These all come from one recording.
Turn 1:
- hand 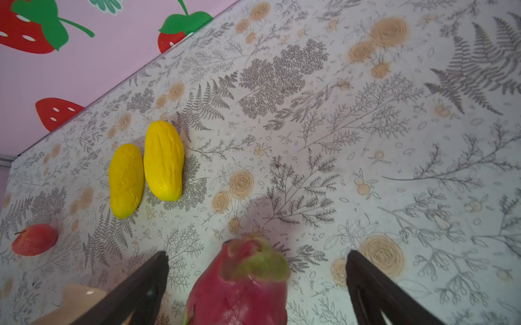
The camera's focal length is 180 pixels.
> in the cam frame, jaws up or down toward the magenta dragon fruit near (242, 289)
Down
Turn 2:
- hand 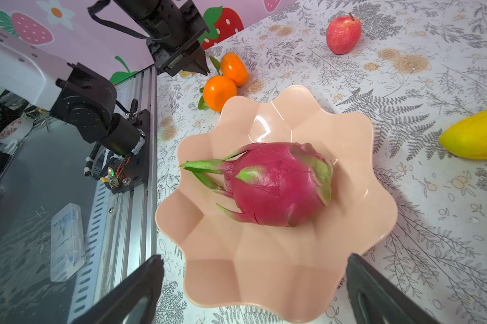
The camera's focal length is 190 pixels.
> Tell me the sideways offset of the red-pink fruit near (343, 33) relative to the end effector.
Right: 15.7 centimeters
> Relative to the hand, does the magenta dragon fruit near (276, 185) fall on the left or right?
Right
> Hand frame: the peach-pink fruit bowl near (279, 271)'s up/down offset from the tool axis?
Down: 8.9 centimeters
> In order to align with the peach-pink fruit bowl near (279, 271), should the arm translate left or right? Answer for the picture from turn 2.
Right
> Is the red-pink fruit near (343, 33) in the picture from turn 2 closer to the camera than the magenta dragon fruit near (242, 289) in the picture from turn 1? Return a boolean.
False
